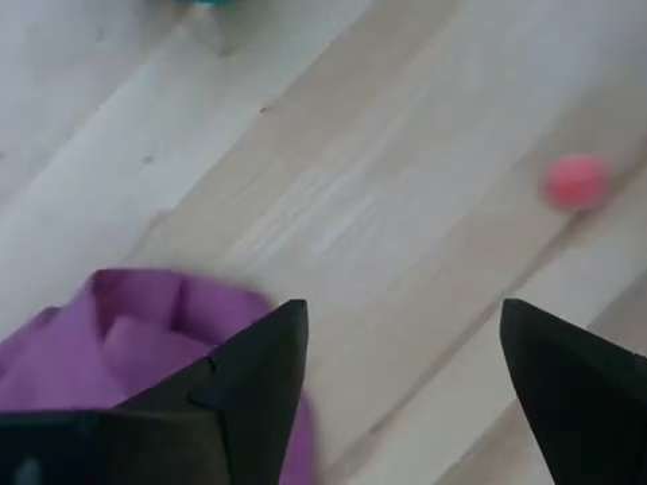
To face the small red-pink round fruit head-on, the hand should translate 0.101 meters right and 0.009 meters up.
The purple cloth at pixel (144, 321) lies roughly 0.184 meters from the fingertips.
